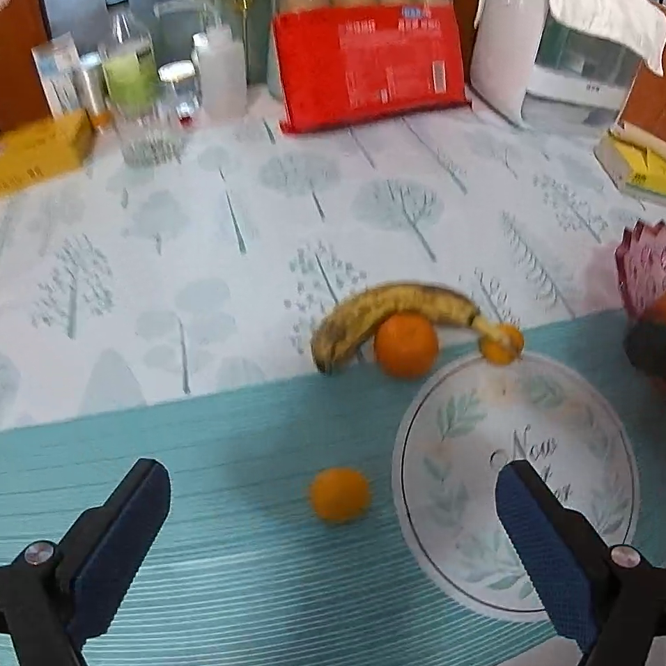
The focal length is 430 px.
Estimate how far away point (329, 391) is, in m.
0.296
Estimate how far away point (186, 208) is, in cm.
39.8
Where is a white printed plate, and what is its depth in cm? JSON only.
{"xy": [478, 414], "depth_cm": 29.1}
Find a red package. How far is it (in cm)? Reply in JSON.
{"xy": [351, 65], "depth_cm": 42.5}
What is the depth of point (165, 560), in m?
0.226
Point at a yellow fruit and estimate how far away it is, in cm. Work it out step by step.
Position in the image: (339, 490)
Opposite edges: (308, 494), (370, 494)
Apparent size = 370 - 308 = 62 px
True size ≈ 3.5 cm
Distance = focal length * true size / apparent size = 430 * 3.5 / 62 = 24.3 cm
